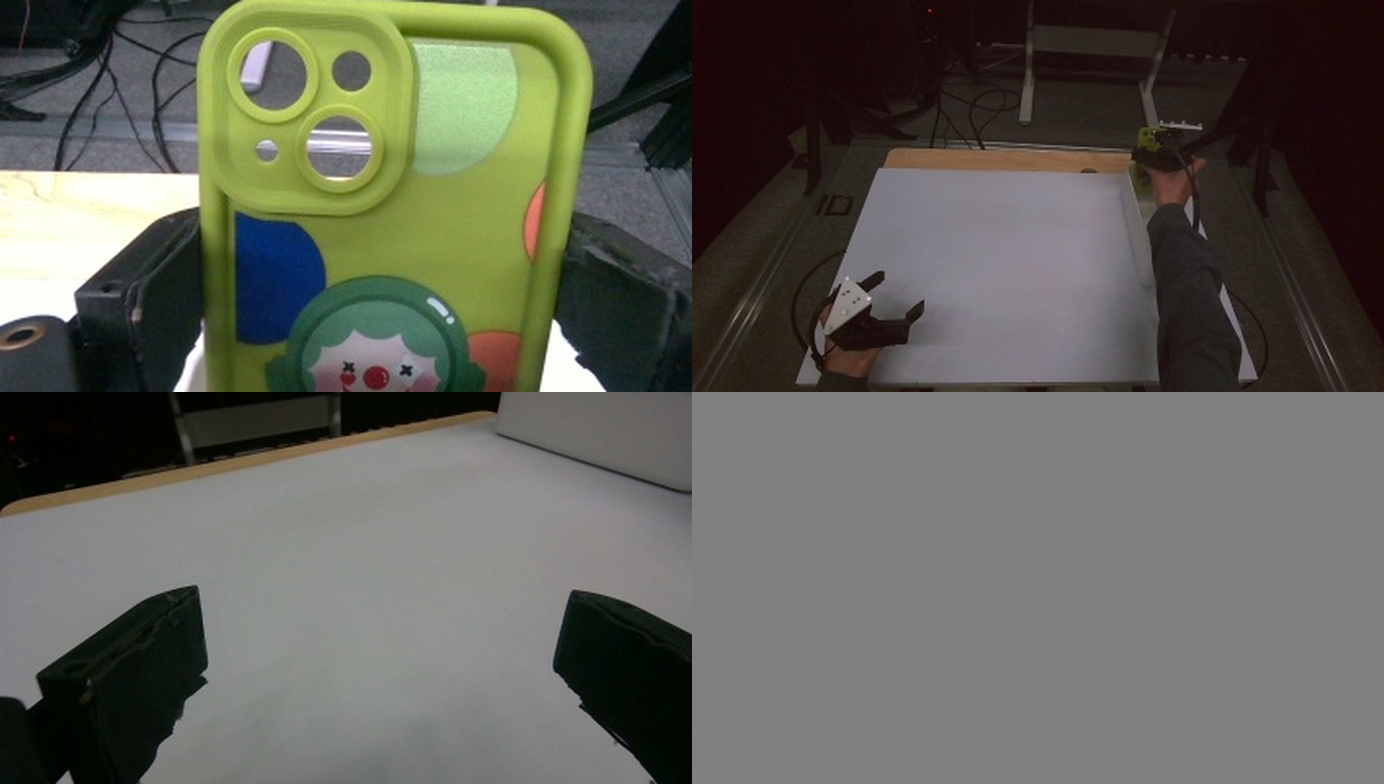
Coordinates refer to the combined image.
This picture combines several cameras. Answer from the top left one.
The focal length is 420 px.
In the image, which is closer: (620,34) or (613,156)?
(613,156)

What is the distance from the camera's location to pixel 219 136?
3.10 inches

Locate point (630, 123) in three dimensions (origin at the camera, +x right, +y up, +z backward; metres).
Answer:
(0.817, 0.207, -1.243)

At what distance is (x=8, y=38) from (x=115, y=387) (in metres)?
1.63

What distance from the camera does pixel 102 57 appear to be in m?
1.40

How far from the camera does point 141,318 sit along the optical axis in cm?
6.3

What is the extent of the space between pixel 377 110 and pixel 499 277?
0.135 ft

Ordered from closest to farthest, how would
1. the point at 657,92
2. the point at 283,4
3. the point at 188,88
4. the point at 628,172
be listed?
the point at 283,4, the point at 657,92, the point at 628,172, the point at 188,88

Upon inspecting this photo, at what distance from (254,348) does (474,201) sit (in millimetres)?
54

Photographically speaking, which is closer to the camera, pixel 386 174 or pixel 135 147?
pixel 386 174

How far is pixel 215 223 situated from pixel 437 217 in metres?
0.04

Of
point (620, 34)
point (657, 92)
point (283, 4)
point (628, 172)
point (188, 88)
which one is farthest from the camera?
point (620, 34)

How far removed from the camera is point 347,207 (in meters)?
0.08

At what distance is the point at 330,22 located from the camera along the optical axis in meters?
0.07

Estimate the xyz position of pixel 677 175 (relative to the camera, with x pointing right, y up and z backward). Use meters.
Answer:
(0.877, 0.051, -1.144)

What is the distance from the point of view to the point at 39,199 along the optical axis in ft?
0.96

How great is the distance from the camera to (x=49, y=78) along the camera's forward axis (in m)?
1.31

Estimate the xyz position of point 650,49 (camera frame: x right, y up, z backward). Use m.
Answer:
(0.674, 0.324, -0.966)

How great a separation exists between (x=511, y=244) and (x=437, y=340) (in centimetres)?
2.4

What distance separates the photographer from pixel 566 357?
0.21m

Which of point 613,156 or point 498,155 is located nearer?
point 498,155

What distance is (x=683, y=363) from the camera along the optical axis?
0.211 feet

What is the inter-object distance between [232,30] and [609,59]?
173.3cm
